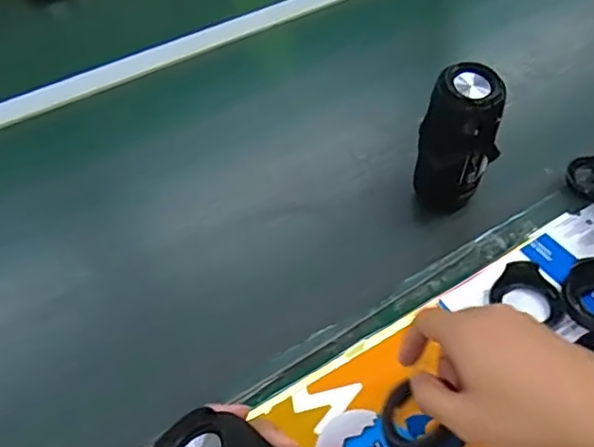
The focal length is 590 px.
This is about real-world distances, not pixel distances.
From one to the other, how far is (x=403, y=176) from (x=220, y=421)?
0.419 m

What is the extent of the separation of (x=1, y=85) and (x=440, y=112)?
905 millimetres

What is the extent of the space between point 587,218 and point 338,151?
0.926 feet

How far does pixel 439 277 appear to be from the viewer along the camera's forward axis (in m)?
0.554

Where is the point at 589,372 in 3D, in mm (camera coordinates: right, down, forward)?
(165, 84, 332)

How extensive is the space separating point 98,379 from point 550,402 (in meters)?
0.472

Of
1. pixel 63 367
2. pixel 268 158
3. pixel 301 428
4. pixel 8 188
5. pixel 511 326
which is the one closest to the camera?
pixel 511 326

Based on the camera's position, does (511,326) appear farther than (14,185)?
No

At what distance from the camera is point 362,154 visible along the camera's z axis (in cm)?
69.9

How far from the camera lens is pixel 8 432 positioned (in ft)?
1.855

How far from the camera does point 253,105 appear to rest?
1355 millimetres

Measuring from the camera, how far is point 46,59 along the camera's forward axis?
111.4cm

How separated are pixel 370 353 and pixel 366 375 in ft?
0.066

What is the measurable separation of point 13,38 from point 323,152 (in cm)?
71.6

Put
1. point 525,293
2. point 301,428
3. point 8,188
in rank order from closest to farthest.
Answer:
point 301,428 → point 525,293 → point 8,188

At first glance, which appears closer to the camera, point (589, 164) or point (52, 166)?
point (589, 164)

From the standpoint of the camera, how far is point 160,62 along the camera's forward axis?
96.7 centimetres

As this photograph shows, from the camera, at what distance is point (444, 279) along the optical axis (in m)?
0.554

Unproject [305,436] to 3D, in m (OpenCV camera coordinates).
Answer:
(0.007, 0.166, 0.459)

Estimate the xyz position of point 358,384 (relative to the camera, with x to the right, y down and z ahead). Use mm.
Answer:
(50, 133, 486)

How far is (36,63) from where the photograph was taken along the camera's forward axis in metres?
1.114

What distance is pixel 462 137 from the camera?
0.548 meters

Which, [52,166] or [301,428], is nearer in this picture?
[301,428]
